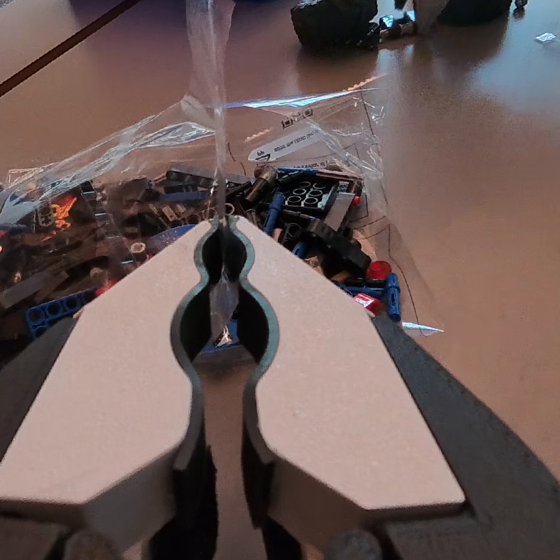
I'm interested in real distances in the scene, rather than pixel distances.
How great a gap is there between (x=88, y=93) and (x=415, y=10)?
23.6 cm

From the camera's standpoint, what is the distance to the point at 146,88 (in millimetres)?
358

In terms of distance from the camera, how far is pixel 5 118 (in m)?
0.358

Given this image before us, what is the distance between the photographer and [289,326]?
9.4 centimetres

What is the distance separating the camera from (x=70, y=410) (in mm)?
74

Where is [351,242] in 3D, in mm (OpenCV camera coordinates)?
(28, -16, 214)

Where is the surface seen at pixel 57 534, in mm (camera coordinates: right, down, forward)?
(-27, 31, 59)

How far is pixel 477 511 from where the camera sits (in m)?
0.067

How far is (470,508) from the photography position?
6.7cm

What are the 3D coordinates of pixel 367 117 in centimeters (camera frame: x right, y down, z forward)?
(4.9, -9.5, 29.8)

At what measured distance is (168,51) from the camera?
39.0 centimetres

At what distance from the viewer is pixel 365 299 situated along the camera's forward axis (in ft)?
0.665

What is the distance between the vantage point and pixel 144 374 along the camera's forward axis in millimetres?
81
